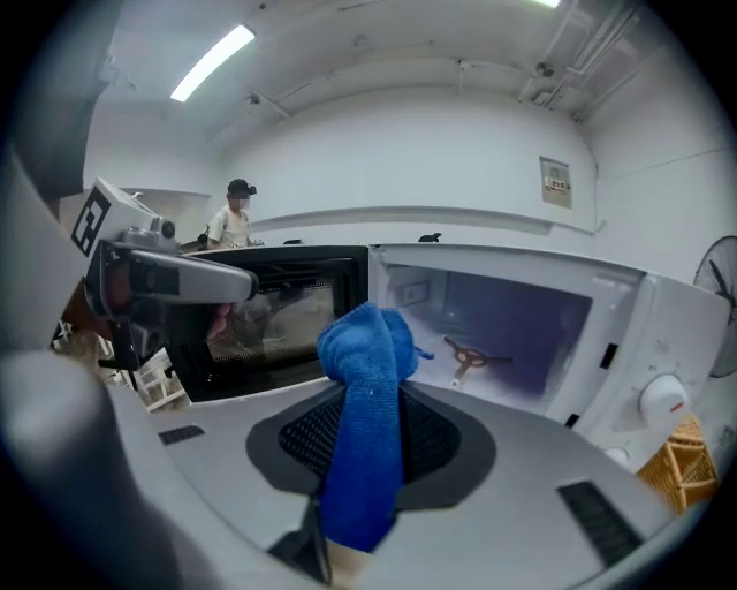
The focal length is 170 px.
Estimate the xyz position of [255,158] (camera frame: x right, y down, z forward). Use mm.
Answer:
(-1828, -2168, 2014)

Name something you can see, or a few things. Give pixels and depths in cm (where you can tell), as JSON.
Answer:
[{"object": "cloth", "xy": [363, 345], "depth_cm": 10.6}, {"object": "bare roller spider", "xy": [465, 353], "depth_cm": 32.5}, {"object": "person", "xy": [237, 219]}]

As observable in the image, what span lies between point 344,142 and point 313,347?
2.38 m

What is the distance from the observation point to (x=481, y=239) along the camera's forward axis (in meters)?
1.69

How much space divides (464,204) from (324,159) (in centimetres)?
173.3

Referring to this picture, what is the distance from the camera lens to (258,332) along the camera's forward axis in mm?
245

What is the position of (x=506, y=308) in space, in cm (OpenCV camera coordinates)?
(30.4, 2.8, 33.5)

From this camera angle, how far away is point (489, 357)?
302mm

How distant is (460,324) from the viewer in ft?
1.42

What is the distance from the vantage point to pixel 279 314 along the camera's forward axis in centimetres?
25.6

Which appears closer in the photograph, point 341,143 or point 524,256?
point 524,256

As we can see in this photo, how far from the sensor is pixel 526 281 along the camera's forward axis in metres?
0.13

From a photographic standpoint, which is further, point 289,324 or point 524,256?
point 289,324

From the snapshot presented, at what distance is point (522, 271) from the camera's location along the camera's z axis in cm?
13.2

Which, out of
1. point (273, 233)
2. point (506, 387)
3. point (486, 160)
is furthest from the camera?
point (273, 233)

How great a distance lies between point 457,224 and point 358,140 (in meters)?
1.51

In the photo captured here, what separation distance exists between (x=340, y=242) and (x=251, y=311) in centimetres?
204.5

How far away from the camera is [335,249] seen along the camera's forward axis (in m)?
0.26
